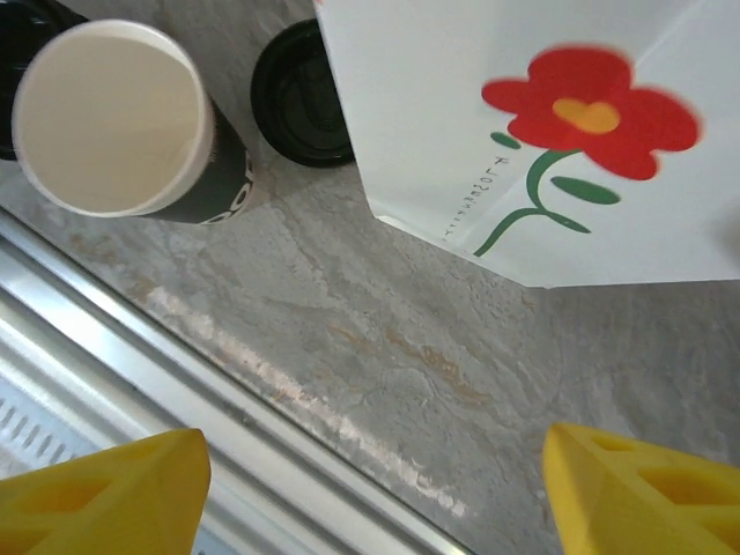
If a pointer moved straight across the picture from right to left, would it pass the unlidded coffee cup before the loose lid?
a: yes
b: no
b
Someone named the side of the unlidded coffee cup that the loose lid is on and got it right. Which side did they name, right or left?
a: left
b: right
b
